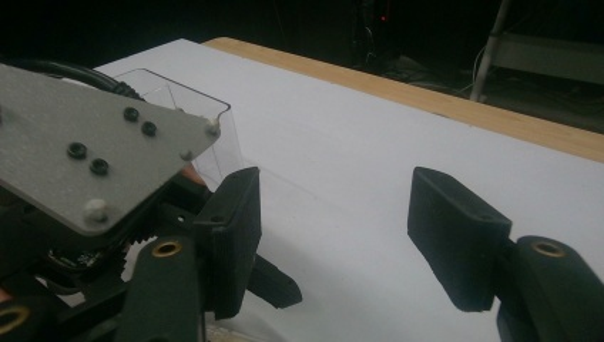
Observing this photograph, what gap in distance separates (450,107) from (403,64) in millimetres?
1870

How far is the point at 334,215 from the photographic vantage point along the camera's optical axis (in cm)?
26.6

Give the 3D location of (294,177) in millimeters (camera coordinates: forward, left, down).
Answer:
(306, 8, 7)

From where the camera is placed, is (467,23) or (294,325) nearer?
(294,325)

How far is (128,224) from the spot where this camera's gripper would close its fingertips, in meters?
0.085

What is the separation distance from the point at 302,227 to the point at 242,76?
12.98 inches

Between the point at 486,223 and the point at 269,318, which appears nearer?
the point at 486,223

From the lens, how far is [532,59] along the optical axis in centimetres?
140.2

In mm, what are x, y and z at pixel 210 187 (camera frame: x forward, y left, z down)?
(223, 66, 12)

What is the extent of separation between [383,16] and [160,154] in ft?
7.184

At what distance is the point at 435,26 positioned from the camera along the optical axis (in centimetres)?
176.4

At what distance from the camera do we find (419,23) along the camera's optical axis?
1839mm

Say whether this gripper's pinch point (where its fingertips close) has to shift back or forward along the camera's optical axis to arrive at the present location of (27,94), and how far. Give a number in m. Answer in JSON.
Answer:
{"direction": "back", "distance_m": 0.019}

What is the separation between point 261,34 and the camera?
1387 millimetres

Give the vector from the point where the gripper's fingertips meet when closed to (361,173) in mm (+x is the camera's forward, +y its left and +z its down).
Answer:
(193, -49, -4)

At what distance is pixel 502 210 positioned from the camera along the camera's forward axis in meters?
0.260

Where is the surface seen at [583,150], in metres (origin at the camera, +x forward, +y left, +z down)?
(0.341, -0.312, -0.023)

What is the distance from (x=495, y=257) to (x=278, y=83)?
0.439 m

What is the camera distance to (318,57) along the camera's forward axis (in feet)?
5.579

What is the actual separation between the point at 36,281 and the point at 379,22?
220.5cm

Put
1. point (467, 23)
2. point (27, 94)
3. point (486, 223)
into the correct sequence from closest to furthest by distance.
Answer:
point (486, 223)
point (27, 94)
point (467, 23)

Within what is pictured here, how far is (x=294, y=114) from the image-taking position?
1.307ft

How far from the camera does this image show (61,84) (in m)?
0.100

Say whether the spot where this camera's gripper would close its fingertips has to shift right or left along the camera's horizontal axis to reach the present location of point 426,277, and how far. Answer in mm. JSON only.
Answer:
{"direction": "right", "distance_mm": 79}

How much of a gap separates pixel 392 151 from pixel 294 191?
0.118 metres

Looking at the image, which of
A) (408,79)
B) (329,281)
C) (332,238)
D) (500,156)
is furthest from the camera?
(408,79)
